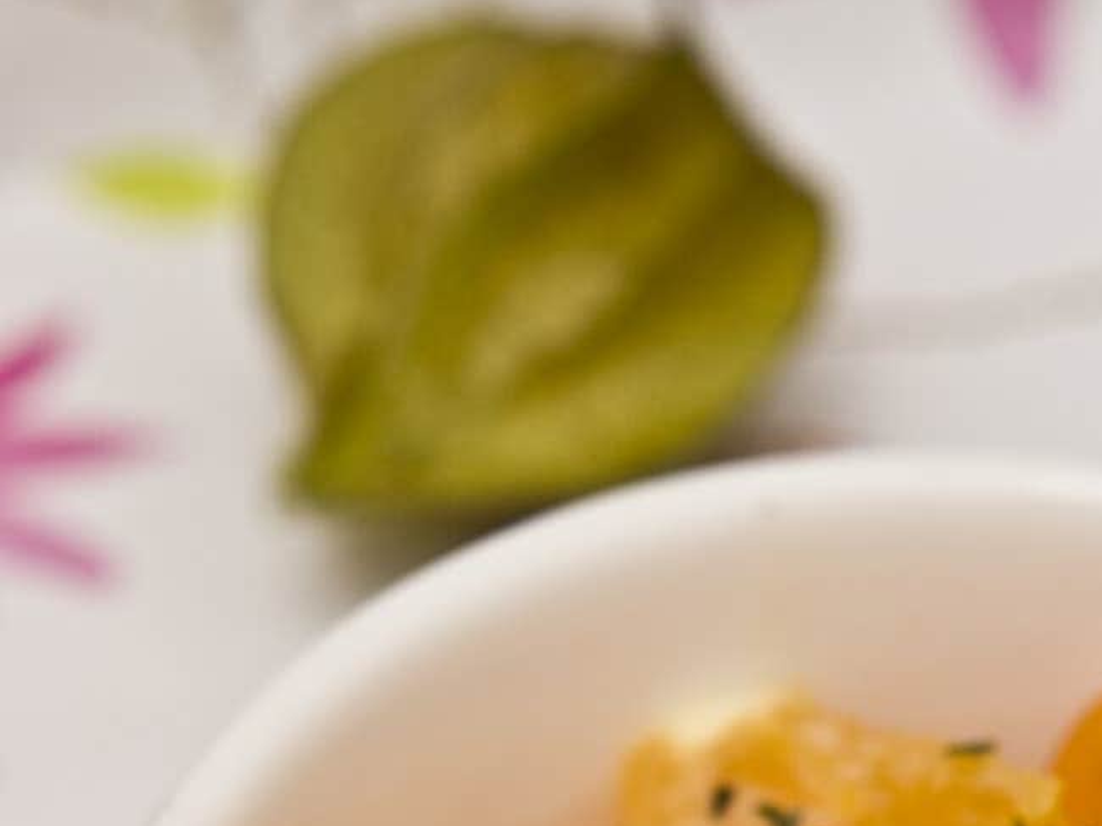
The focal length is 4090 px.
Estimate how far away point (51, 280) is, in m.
0.297
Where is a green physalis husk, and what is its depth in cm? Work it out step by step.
Location: (524, 265)
Opposite edges: (283, 321), (811, 194)
Span in the image = sqrt((811 - 283)^2 + (321 - 194)^2) = 543 px
Actual span: about 3.6 cm
Depth = focal length * actual span / span in the image = 4090 * 3.6 / 543 = 27.1 cm
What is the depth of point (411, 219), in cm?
27.1
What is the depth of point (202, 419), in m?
0.285
